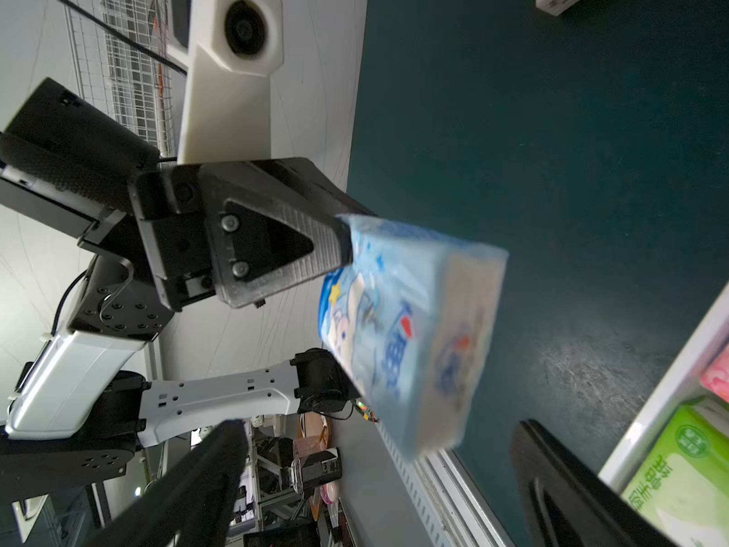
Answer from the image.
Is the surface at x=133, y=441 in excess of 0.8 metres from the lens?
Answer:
no
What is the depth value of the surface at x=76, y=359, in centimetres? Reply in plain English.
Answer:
From the lens, the surface at x=76, y=359 is about 26.5 centimetres away.
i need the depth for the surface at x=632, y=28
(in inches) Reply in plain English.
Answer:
Measured from the camera, the surface at x=632, y=28 is 8.0 inches away.
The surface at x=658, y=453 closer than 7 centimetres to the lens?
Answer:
no
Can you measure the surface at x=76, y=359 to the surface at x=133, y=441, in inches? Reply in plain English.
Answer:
Taking depth into account, the surface at x=76, y=359 and the surface at x=133, y=441 are 5.8 inches apart.
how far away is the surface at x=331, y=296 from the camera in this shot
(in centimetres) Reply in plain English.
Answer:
In this image, the depth of the surface at x=331, y=296 is roughly 12.6 centimetres.
